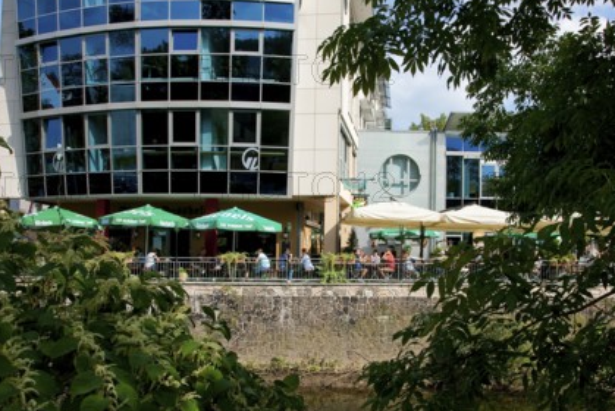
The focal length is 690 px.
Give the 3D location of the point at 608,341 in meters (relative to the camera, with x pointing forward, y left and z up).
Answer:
(3.08, -1.37, -0.62)

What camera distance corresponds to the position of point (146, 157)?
2480cm

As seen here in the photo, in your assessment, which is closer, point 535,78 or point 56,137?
point 535,78

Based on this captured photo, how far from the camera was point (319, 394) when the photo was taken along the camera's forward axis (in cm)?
1775

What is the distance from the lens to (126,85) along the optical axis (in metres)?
24.7

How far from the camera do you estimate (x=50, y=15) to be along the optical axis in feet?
84.8

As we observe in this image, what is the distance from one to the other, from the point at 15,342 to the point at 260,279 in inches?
716

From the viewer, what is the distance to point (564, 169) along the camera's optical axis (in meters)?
2.91

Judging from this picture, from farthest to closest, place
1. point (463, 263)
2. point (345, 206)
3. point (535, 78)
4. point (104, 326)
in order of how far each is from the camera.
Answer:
point (345, 206), point (535, 78), point (463, 263), point (104, 326)

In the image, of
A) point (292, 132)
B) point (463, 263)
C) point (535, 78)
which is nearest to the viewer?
point (463, 263)

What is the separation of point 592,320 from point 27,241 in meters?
2.45

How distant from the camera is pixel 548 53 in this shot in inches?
277

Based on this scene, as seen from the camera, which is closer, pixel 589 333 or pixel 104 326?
pixel 104 326

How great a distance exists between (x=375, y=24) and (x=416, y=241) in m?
29.9

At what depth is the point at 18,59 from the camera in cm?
2697

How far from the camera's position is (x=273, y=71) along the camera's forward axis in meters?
24.5

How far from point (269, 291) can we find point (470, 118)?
10.8 m

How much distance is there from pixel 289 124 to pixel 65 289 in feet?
75.6

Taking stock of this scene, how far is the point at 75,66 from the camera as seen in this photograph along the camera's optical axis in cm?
2553

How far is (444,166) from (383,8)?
3193 cm

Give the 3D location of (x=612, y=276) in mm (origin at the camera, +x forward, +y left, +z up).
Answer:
(2979, -1337, -311)

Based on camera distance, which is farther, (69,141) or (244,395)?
(69,141)

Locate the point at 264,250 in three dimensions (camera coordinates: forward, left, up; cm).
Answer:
(2637, 161, -170)
